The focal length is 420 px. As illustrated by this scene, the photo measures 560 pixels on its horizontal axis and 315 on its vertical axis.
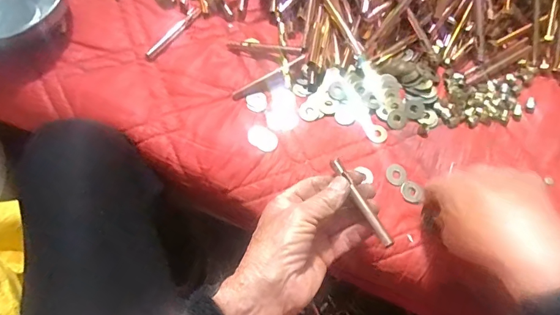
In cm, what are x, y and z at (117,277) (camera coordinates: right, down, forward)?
(-16.3, 12.1, 42.4)

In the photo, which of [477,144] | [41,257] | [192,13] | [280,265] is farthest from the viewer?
[192,13]

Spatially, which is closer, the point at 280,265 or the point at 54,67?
the point at 280,265

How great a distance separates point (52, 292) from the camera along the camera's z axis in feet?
1.278

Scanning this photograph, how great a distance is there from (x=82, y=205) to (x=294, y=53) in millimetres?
276

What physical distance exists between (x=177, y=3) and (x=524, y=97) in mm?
422

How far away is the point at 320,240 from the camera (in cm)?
36.4

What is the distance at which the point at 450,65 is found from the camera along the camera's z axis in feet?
1.550

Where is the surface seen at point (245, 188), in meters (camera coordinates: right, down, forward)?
(-0.035, 0.031, 0.424)

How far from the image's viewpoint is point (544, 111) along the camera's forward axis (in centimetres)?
45.5

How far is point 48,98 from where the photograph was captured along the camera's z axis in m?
0.469

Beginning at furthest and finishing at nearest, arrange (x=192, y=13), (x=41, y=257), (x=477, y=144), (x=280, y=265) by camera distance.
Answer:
1. (x=192, y=13)
2. (x=477, y=144)
3. (x=41, y=257)
4. (x=280, y=265)

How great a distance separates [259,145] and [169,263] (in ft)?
0.515

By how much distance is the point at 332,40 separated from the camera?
48.7cm

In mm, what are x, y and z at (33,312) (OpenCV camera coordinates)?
(-221, 140, 381)

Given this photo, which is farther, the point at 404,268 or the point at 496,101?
the point at 496,101

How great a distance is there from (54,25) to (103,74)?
0.274ft

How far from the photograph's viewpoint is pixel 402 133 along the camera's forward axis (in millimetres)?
446

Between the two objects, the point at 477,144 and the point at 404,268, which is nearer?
the point at 404,268

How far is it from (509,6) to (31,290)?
22.60 inches

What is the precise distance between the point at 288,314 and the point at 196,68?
0.977 ft

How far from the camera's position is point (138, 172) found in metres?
0.424

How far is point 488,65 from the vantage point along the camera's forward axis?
468mm
